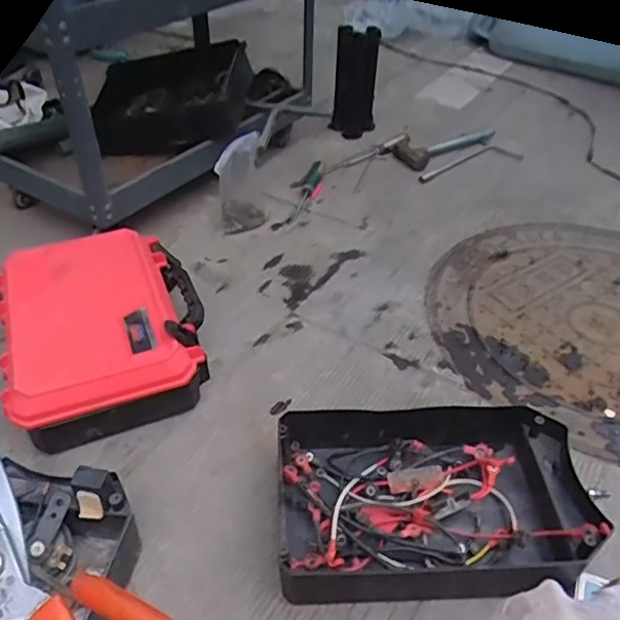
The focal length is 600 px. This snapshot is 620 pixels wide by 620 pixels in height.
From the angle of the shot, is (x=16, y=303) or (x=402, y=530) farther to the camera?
(x=16, y=303)

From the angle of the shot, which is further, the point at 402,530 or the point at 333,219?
the point at 333,219

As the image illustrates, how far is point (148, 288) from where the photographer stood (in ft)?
3.001

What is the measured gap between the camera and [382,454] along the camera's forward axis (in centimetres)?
80.6

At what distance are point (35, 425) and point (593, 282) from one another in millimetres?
1018

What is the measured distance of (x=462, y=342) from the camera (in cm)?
100.9

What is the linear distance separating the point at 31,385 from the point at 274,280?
0.481 metres

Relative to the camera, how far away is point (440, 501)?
2.399 feet

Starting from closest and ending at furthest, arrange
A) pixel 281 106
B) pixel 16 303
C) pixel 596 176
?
1. pixel 16 303
2. pixel 281 106
3. pixel 596 176

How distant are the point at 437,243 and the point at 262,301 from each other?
39.5 cm

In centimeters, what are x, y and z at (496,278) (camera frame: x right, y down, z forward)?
(35.6, -6.0, 115.2)

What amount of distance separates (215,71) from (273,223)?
36.2 centimetres

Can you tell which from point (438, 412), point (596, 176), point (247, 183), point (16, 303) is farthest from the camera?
point (596, 176)

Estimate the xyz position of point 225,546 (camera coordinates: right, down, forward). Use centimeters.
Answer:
(-10.1, 28.3, 72.1)

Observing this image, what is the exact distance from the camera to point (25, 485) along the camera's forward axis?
69.8 centimetres

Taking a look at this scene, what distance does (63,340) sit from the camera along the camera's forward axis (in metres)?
0.830

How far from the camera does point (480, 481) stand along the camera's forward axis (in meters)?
0.772

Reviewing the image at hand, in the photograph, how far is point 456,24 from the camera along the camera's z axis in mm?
2147

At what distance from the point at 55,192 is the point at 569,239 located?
1.046 metres

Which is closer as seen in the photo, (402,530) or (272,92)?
(402,530)

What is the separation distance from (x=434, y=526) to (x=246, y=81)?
1.001m

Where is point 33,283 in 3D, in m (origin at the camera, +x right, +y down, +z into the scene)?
(-0.418, -0.040, 0.910)

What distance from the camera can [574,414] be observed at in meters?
0.883
